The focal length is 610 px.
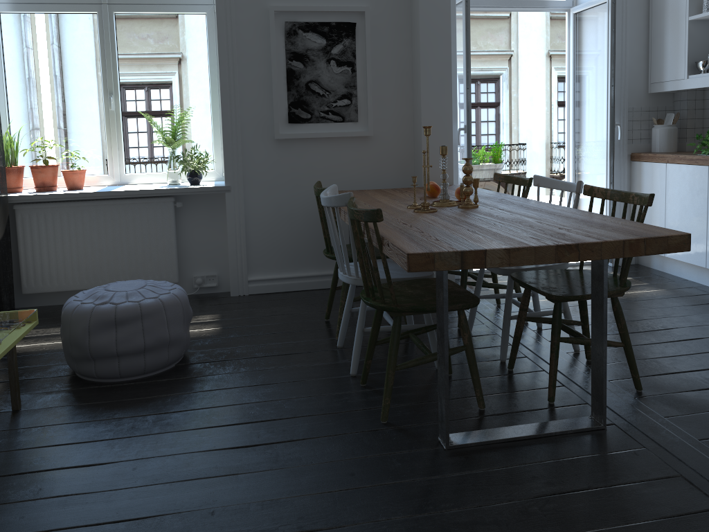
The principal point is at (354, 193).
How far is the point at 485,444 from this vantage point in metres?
2.14

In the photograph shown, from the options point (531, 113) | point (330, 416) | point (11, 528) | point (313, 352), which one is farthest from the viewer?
point (531, 113)

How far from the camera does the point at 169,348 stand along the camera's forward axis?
288 cm

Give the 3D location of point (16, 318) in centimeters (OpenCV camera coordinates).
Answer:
(-483, 179, 870)

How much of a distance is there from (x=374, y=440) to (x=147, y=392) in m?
1.09

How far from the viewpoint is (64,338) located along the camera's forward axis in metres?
2.82

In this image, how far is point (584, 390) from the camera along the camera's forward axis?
2.54m

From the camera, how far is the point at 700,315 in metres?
3.48

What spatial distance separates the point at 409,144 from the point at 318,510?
293 centimetres

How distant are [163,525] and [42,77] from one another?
11.7 ft

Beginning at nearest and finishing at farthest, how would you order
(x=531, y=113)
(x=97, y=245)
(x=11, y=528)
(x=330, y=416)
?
1. (x=11, y=528)
2. (x=330, y=416)
3. (x=97, y=245)
4. (x=531, y=113)

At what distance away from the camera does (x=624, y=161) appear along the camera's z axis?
4689 mm

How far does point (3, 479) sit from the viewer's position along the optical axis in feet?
6.62

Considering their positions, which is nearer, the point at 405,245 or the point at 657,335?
the point at 405,245

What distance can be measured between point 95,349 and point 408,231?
4.97 ft

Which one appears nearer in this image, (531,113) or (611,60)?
(611,60)

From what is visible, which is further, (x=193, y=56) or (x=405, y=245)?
(x=193, y=56)

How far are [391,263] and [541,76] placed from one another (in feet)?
37.2

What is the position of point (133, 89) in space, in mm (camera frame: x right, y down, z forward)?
(-1613, -757, 4458)

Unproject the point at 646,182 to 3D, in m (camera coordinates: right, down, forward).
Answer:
(2.18, -0.08, 4.56)

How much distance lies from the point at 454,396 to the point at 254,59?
261 cm

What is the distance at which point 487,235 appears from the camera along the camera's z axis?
221 centimetres

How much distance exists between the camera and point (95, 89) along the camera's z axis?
14.5 feet
